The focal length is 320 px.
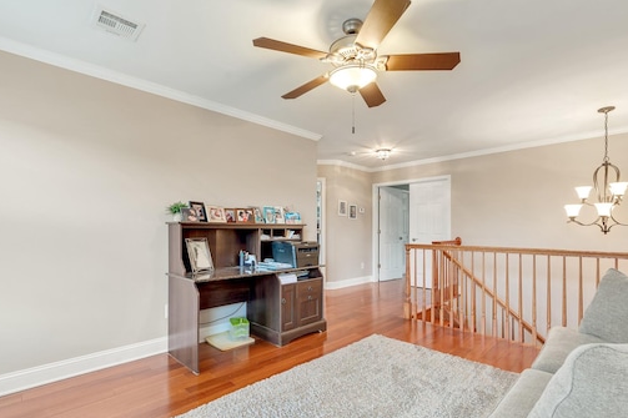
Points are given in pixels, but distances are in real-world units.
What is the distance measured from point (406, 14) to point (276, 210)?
245 cm

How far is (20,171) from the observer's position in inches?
94.4

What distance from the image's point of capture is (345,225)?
6.22 m

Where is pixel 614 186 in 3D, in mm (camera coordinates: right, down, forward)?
(3167, -226, 3318)

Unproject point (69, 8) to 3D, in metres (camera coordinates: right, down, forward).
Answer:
(-1.49, -1.21, 2.05)

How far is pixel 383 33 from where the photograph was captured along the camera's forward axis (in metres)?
1.80

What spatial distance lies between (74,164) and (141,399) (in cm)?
187

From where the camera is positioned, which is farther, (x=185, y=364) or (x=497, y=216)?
(x=497, y=216)

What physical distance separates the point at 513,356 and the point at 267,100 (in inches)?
132

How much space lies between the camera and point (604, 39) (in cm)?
227

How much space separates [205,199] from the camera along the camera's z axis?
11.0 ft

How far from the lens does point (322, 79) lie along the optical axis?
2277 mm

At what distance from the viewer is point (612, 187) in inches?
131

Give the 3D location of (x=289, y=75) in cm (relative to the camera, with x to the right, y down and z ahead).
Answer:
(-21, -115, 284)

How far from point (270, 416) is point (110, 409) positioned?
1.06 meters

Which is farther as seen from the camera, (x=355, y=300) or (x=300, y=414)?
(x=355, y=300)

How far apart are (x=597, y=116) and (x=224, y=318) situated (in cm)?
487

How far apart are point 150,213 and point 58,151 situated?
0.81m

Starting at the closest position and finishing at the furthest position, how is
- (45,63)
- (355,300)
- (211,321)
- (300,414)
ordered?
(300,414), (45,63), (211,321), (355,300)

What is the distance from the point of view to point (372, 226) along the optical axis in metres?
6.76

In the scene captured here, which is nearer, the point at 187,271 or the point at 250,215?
the point at 187,271

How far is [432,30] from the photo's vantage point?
2191 millimetres

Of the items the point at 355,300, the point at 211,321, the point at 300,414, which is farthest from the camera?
the point at 355,300
